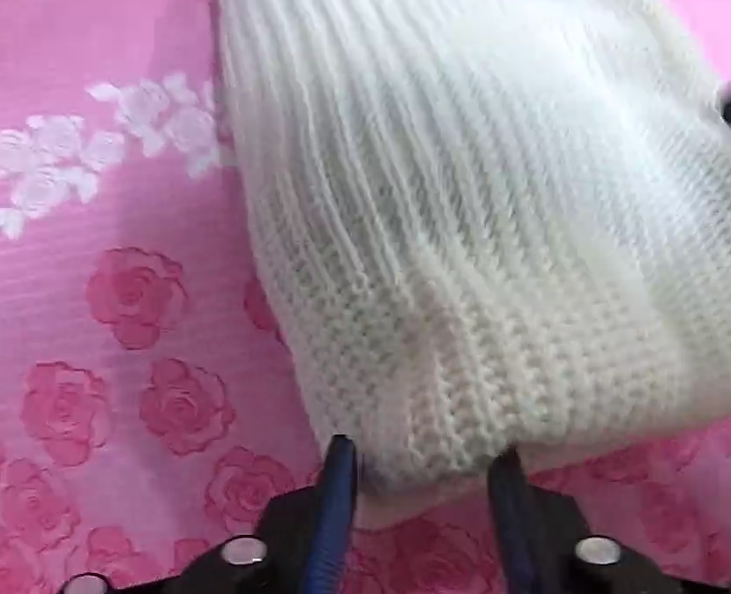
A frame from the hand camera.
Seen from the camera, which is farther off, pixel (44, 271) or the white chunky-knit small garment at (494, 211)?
Pixel (44, 271) is further.
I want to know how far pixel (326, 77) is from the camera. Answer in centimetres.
It's about 16.3cm away.
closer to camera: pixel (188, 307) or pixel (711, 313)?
Pixel (711, 313) is in front.
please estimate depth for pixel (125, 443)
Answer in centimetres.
It's about 15.6cm away.
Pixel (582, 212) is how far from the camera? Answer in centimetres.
Depth: 14.9cm.
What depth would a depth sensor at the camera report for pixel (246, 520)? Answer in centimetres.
I'd estimate 15.5cm.
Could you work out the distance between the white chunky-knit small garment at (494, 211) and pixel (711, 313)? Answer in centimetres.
~7.8cm
